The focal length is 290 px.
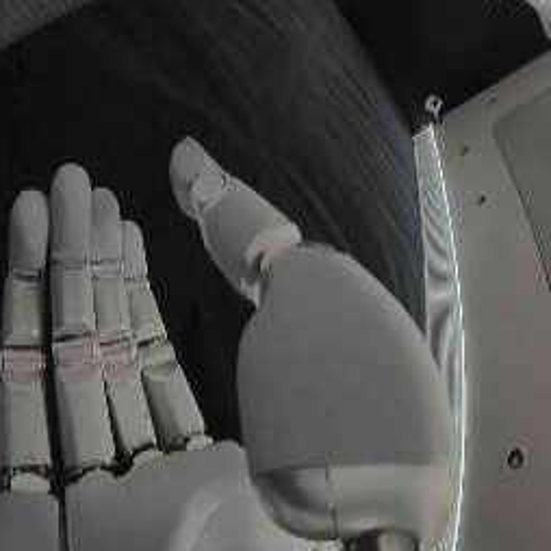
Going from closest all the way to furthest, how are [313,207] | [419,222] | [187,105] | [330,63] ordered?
1. [187,105]
2. [313,207]
3. [330,63]
4. [419,222]

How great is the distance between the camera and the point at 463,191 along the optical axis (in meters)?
2.217

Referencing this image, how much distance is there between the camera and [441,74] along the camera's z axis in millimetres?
2394

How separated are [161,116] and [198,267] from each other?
362 millimetres

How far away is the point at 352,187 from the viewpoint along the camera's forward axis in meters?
1.461

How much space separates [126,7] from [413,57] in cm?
260.4

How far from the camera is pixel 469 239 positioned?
203.4 cm

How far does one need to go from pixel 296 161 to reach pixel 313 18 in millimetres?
1094

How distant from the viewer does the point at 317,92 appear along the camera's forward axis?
1.407 m

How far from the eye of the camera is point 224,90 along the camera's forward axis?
0.923m

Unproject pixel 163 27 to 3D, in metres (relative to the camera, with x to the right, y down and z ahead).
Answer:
(-0.336, -0.664, 0.779)

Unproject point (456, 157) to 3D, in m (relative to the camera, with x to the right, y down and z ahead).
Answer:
(1.691, -0.841, 2.389)

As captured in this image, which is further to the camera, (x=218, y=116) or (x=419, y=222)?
(x=419, y=222)

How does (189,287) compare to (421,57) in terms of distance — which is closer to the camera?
(189,287)

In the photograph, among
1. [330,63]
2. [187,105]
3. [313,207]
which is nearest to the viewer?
[187,105]

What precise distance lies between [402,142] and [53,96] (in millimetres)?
2549

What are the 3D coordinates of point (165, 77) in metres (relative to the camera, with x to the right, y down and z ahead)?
(-0.308, -0.482, 0.754)

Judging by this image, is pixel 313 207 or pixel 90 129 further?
pixel 313 207

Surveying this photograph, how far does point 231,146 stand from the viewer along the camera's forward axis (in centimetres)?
89.7

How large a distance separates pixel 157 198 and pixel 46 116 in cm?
31.9

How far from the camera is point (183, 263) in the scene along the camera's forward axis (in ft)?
2.297

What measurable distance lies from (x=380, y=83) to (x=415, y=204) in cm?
90.7

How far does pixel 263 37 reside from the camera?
1.168 m
